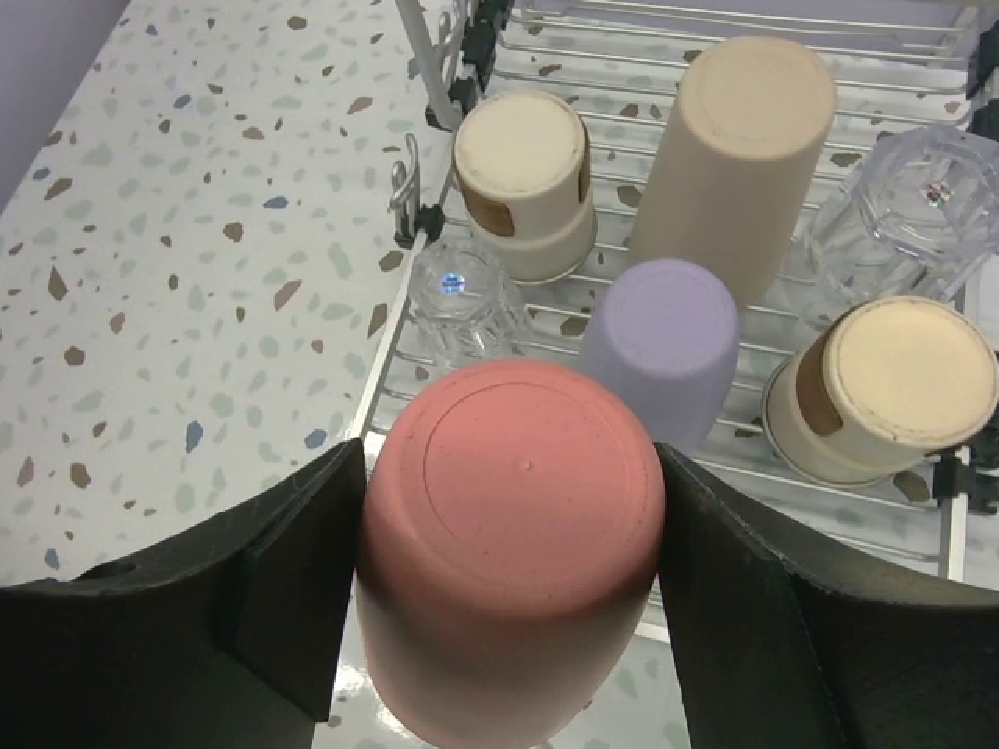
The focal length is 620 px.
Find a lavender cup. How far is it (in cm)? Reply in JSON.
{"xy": [661, 344], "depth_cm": 23.5}
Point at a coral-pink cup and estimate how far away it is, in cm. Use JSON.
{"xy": [515, 507], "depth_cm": 11.3}
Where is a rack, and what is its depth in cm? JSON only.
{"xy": [615, 58], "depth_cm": 46.0}
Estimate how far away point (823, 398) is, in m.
0.255
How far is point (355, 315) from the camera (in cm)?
42.6
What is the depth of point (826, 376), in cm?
24.9
